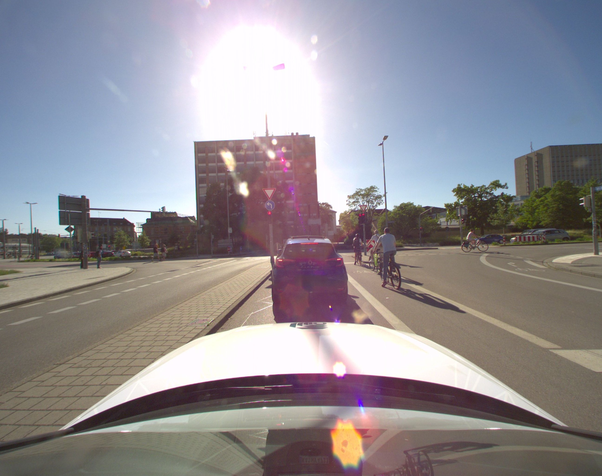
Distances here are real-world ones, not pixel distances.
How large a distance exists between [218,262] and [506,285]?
16.7 m

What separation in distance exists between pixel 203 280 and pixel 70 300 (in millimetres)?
3724

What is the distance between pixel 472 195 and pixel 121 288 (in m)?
57.4

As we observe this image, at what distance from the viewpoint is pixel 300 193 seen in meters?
80.0

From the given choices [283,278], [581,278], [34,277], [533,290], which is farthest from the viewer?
[34,277]

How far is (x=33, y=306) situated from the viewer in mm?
6442

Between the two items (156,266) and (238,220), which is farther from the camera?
(238,220)

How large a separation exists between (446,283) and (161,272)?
1390cm

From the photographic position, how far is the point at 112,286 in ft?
29.6

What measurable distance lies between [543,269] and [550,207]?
5660 cm

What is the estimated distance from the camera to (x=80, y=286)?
9017 millimetres

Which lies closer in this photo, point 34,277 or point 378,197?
point 34,277

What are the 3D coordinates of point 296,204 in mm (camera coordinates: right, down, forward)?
(-2952, -11246, 79922)

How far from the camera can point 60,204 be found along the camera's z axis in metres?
18.2

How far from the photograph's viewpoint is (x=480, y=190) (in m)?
46.8

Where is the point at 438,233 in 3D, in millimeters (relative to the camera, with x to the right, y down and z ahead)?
(32710, -736, 55393)

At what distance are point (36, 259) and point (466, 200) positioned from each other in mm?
87322

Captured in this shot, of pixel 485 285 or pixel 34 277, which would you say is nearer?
pixel 485 285

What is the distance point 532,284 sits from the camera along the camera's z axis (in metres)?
6.84

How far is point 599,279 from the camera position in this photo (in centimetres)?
718

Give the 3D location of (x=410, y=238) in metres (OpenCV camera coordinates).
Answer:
(22.04, 0.43, 47.18)

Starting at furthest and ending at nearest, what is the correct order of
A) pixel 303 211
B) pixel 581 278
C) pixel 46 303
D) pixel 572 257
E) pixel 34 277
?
pixel 303 211
pixel 34 277
pixel 572 257
pixel 581 278
pixel 46 303

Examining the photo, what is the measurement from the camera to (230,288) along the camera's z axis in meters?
6.52
